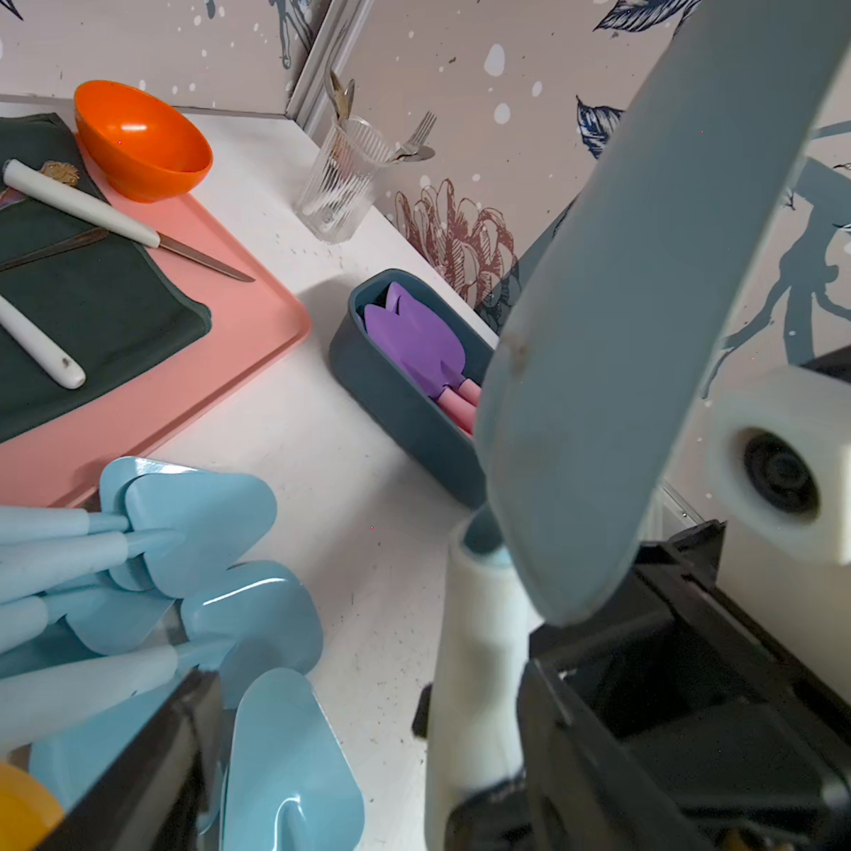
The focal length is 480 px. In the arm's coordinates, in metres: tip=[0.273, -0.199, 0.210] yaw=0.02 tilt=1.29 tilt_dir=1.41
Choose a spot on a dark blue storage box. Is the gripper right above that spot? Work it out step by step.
Dark blue storage box: at (363, 367)
Where the gripper would land: (148, 813)
Error right in the image ~ 0.087 m
Error up in the image ~ 0.300 m
Image right, in the arm's axes = (cos(yaw), sin(yaw)) = (cos(0.02), sin(0.02)) = (1.000, 0.020)
Image up, in the arm's axes = (-sin(yaw), cos(yaw)) = (-0.020, 1.000)
Move = error right * image right + error up * image up = 0.087 * (1.000, 0.020) + 0.300 * (-0.020, 1.000) = (0.081, 0.302) m
New position = tip + move = (0.273, -0.199) + (0.081, 0.302) = (0.354, 0.103) m
Distance to move = sqrt(0.081**2 + 0.302**2) = 0.313 m
Lined up (within 0.02 m)? 0.313 >= 0.02, so no
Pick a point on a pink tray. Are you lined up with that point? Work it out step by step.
Pink tray: at (42, 468)
Where the gripper would land: (148, 813)
Error right in the image ~ -0.104 m
Error up in the image ~ 0.141 m
Image right, in the arm's axes = (cos(yaw), sin(yaw)) = (cos(0.02), sin(0.02)) = (1.000, 0.020)
Image up, in the arm's axes = (-sin(yaw), cos(yaw)) = (-0.020, 1.000)
Move = error right * image right + error up * image up = -0.104 * (1.000, 0.020) + 0.141 * (-0.020, 1.000) = (-0.107, 0.139) m
New position = tip + move = (0.273, -0.199) + (-0.107, 0.139) = (0.166, -0.060) m
Distance to move = sqrt((-0.107)**2 + 0.139**2) = 0.175 m
Lined up (within 0.02 m)? 0.175 >= 0.02, so no
